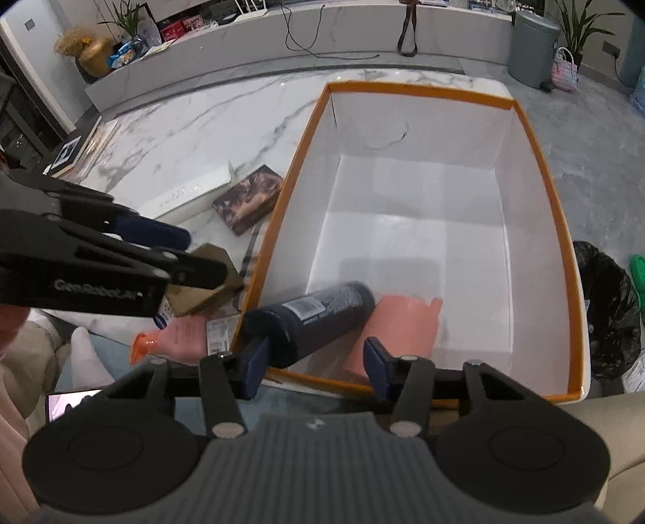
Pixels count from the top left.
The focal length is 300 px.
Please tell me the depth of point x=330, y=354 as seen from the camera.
26 centimetres
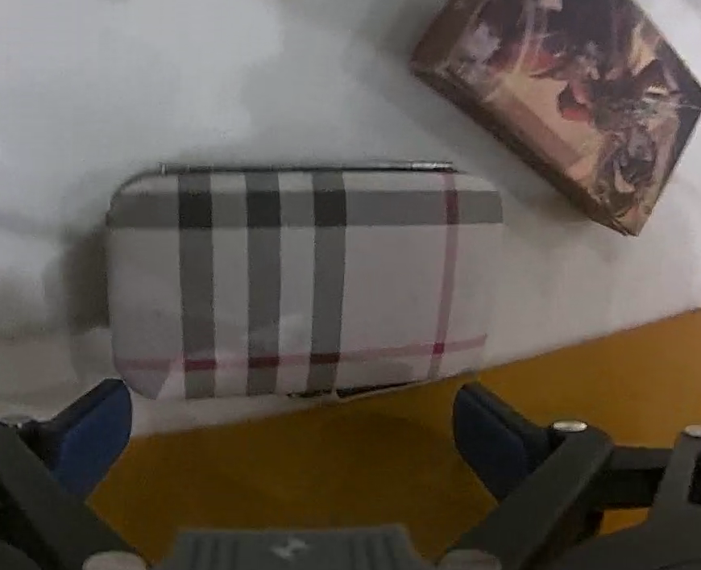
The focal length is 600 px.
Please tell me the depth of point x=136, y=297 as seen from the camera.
19 centimetres
